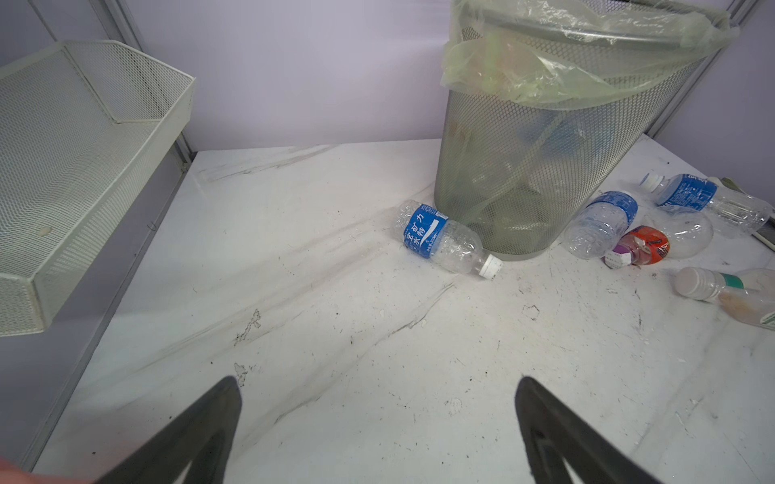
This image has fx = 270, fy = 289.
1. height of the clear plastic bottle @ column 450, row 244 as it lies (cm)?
approximately 6.2 centimetres
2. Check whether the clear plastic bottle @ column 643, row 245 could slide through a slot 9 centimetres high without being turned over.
yes
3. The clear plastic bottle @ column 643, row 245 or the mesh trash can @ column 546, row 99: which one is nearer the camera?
the mesh trash can
